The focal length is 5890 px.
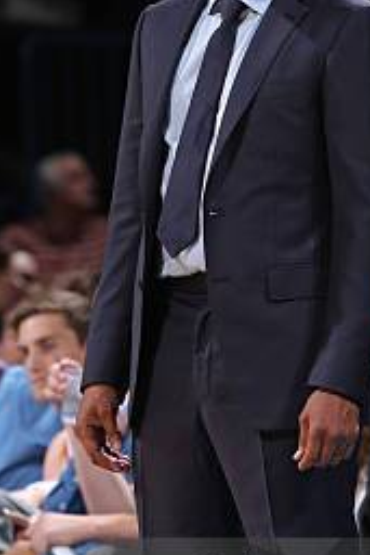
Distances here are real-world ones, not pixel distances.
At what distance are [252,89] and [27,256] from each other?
39.0 ft

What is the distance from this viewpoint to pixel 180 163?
439 inches

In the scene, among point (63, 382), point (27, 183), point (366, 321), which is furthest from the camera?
point (27, 183)

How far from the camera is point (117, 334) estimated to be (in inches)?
444

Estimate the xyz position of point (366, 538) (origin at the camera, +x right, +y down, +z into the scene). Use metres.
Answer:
(0.44, 0.64, 14.36)

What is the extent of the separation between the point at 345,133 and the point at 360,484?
175 inches

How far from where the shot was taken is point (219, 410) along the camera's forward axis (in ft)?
36.0

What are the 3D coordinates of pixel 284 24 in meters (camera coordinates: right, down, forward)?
(0.19, -0.48, 11.12)

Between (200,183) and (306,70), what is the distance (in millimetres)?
290

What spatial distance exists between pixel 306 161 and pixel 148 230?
0.40 meters

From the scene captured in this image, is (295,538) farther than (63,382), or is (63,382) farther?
(63,382)

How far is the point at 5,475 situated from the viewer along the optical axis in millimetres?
16699

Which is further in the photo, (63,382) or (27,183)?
(27,183)

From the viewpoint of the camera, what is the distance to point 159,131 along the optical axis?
11.3 m

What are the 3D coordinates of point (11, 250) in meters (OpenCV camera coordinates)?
(-0.69, -0.11, 23.59)

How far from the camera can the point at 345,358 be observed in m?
10.7

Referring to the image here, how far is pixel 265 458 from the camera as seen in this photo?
10.9 metres

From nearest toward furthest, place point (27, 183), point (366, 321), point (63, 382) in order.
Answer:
1. point (366, 321)
2. point (63, 382)
3. point (27, 183)

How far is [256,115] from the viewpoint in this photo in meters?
11.0

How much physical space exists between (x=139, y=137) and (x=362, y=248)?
2.56 feet

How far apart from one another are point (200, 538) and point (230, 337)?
0.50m

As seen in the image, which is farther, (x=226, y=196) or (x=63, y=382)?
(x=63, y=382)

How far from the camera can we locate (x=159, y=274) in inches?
444
